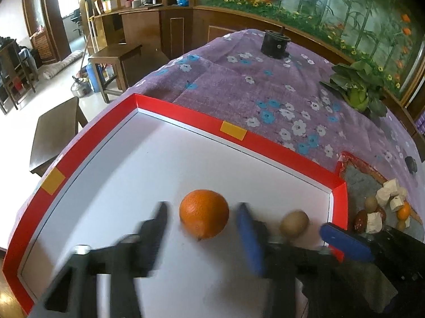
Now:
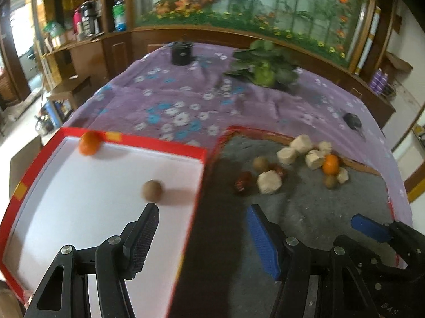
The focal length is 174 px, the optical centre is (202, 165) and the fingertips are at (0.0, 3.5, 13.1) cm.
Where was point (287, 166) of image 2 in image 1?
[384, 208]
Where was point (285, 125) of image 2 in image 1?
[378, 162]
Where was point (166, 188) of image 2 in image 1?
[309, 220]
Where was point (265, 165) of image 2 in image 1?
[375, 205]
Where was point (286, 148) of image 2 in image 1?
[383, 189]
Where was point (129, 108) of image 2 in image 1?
[229, 92]
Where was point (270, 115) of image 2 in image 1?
[366, 146]
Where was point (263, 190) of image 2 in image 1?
[369, 230]
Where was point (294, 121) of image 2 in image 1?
[382, 158]
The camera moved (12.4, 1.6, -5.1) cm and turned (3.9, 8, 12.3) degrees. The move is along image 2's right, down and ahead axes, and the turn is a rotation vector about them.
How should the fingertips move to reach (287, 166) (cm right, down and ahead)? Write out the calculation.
In image 1: (384, 208)
Lens distortion: too large to triangulate
Estimated depth ≈ 22.6 cm
Right of the camera ≈ 12.0 cm
Down from the camera ≈ 0.1 cm
From the fingertips = (right, down, depth) − fingertips = (12.0, 0.1, 22.6) − (0.0, 3.5, 13.1) = (12.0, -3.4, 9.5) cm
If I closed now, would that point be between the fingertips? no
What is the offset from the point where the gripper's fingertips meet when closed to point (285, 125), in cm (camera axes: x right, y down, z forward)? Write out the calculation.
In image 1: (378, 162)
Lens distortion: too large to triangulate
Estimated depth ≈ 27.4 cm
Right of the camera ≈ 14.5 cm
Down from the camera ≈ -7.0 cm
From the fingertips = (right, down, depth) − fingertips = (14.5, -7.0, 27.4) − (0.0, 3.5, 13.1) = (14.5, -10.5, 14.3) cm
If I closed now, would that point be between the fingertips? no
